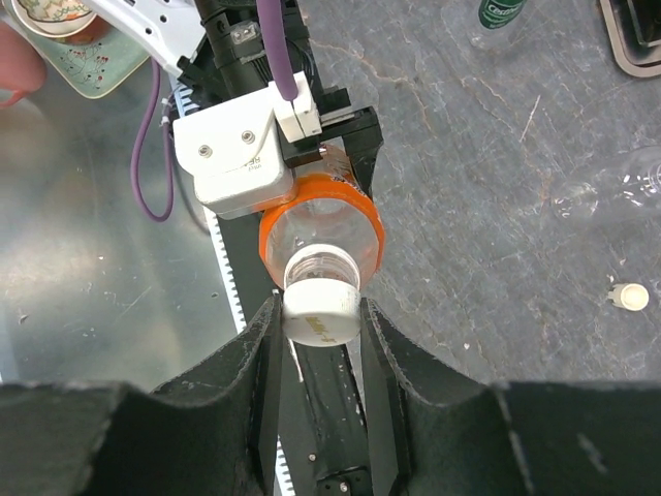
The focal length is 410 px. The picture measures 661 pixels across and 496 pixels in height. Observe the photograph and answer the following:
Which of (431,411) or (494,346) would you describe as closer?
(431,411)

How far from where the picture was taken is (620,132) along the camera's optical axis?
518mm

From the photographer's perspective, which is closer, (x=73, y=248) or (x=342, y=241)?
(x=342, y=241)

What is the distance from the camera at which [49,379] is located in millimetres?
549

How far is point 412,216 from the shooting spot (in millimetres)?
531

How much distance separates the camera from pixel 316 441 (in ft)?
1.723

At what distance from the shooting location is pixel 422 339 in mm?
525

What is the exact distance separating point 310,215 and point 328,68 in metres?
0.427

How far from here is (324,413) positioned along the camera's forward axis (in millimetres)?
527

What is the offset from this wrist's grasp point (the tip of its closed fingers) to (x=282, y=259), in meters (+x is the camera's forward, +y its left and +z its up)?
(0.036, 0.019, 0.016)

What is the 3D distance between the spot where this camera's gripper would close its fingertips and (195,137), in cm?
9.2

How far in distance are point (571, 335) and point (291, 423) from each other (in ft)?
1.244

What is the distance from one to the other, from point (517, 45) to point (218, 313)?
53.5cm

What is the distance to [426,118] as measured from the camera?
1.754ft

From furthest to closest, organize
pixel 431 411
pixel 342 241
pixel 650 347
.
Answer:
pixel 650 347 → pixel 342 241 → pixel 431 411

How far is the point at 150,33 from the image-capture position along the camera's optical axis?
0.381 meters

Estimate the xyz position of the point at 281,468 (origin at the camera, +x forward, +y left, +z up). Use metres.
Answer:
(0.527, 0.062, -0.289)

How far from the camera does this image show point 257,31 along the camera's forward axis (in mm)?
216

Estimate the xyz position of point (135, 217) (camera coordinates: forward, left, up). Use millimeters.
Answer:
(552, 265, 43)

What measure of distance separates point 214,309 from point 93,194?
0.768 ft

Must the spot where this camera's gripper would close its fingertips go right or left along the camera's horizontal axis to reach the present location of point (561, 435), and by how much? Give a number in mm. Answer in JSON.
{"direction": "right", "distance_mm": 20}

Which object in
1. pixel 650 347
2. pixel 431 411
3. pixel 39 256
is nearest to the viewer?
pixel 431 411

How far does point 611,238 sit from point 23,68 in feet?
2.602

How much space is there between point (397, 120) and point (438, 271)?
0.680 feet

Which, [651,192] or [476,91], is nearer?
[651,192]

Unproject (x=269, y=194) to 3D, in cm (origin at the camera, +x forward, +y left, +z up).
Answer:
(17.7, 2.6, 2.4)

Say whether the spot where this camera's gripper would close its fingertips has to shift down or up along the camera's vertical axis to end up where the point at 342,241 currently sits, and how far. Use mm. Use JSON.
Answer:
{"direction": "up", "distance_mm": 24}
